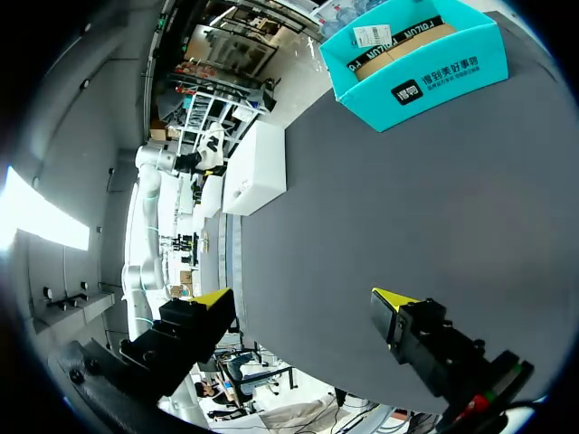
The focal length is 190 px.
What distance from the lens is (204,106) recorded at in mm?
2717

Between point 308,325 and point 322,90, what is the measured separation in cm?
234.7

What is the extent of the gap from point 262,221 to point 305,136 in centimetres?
40.8

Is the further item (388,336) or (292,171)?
(292,171)

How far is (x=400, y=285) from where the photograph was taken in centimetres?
33.6

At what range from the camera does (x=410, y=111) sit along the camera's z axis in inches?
12.43

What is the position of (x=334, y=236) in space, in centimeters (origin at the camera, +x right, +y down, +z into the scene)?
(8.2, 3.7, 49.9)

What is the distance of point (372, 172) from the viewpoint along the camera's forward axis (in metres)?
0.420

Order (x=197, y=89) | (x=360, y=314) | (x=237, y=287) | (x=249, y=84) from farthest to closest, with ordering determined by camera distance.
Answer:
(x=249, y=84) → (x=197, y=89) → (x=237, y=287) → (x=360, y=314)

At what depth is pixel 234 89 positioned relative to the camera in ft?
8.645

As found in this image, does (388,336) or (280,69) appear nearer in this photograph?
(388,336)

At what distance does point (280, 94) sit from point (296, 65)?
2.125 feet

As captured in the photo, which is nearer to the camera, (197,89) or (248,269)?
(248,269)

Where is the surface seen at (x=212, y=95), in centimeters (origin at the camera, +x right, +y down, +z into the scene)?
(-157.7, -220.3, 247.0)

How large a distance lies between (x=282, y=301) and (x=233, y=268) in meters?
0.577

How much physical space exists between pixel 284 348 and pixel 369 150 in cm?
73.7

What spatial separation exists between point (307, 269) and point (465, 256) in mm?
438

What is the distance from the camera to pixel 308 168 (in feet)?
2.010

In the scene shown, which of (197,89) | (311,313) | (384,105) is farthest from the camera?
(197,89)

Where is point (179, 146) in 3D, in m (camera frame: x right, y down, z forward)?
(-3.135, -1.918, 3.800)

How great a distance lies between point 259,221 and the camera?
0.871m

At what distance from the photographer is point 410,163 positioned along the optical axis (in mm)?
342

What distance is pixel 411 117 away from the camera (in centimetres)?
33.3
